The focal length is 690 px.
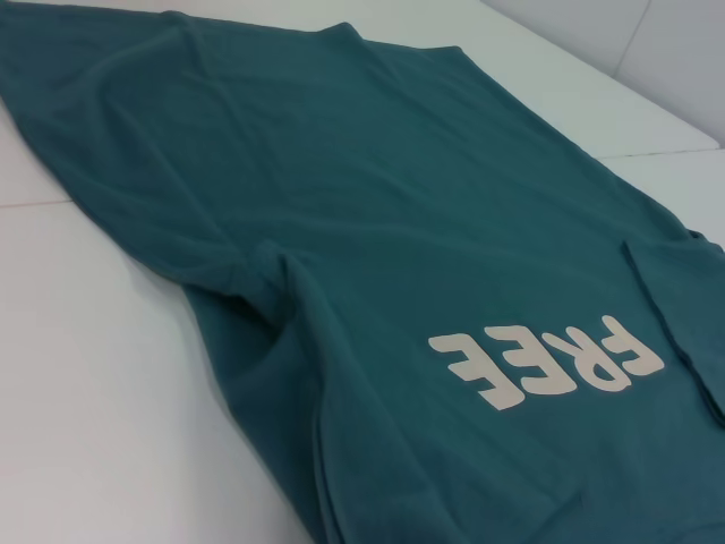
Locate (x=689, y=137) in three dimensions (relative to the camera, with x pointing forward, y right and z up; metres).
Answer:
(0.825, 0.395, 0.164)

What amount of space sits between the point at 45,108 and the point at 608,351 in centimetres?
38.0

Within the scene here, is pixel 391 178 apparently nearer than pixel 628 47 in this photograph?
Yes

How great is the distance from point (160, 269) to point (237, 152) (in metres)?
0.15

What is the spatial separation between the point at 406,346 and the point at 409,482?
0.325ft

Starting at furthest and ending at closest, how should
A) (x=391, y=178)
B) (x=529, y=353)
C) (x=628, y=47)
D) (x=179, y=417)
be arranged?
(x=628, y=47)
(x=391, y=178)
(x=529, y=353)
(x=179, y=417)

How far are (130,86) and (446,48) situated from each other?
42.4 centimetres

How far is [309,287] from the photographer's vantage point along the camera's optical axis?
353 mm

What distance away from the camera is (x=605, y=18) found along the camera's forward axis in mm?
948

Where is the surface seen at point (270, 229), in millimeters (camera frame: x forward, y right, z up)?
(409, -51, 28)

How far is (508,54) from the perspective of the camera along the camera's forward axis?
0.89 meters

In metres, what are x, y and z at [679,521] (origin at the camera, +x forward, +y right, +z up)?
(0.312, 0.145, -0.110)

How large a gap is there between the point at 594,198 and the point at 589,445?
30.1 centimetres

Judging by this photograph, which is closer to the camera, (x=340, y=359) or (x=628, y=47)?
(x=340, y=359)

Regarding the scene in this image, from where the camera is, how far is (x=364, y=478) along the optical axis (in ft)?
0.88

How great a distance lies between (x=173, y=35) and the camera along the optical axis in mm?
603

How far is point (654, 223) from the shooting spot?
0.57 meters

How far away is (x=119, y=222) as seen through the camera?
1.220ft

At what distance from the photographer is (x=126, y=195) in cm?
39.4

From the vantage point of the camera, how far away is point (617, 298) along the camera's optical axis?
45.9 centimetres

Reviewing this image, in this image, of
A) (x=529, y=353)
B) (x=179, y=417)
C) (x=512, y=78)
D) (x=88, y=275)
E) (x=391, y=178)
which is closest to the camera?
(x=179, y=417)

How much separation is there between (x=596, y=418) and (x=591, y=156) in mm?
368

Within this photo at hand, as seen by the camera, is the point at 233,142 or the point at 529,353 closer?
the point at 529,353
